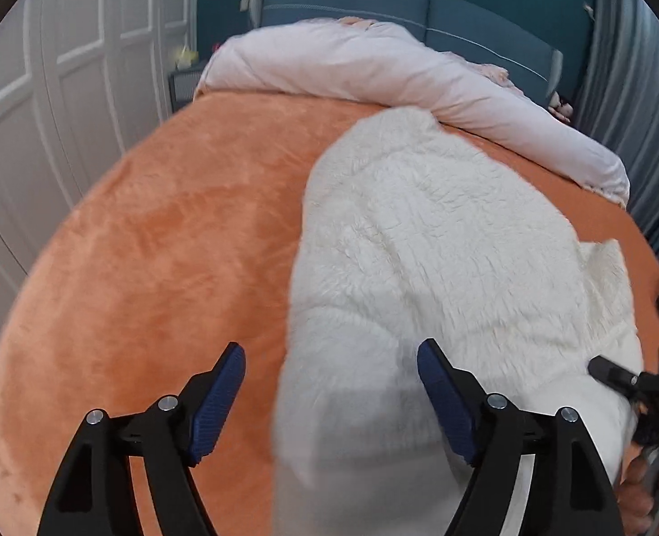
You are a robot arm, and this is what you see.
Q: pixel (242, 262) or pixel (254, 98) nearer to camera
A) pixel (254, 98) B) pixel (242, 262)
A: B
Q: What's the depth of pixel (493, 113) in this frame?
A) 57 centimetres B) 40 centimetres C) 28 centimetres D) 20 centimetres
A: A
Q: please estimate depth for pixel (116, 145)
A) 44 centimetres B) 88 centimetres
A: B
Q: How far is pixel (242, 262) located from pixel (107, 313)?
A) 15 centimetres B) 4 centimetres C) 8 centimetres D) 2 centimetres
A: A
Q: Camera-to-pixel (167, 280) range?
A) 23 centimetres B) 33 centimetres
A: A
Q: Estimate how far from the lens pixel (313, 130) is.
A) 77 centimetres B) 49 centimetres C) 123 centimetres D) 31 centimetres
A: B
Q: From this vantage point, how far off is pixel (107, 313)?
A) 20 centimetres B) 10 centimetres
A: A
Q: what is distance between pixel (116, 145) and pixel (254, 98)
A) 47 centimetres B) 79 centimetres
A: B
